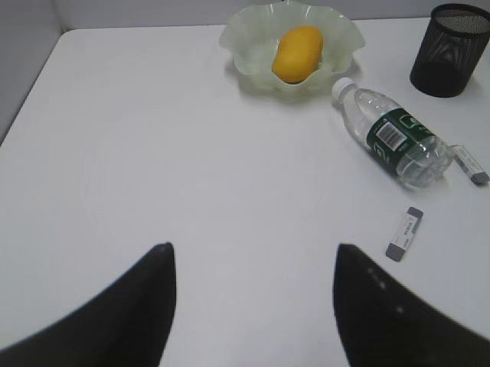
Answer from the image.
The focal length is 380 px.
In this image, the bottle sits on the gripper's right.
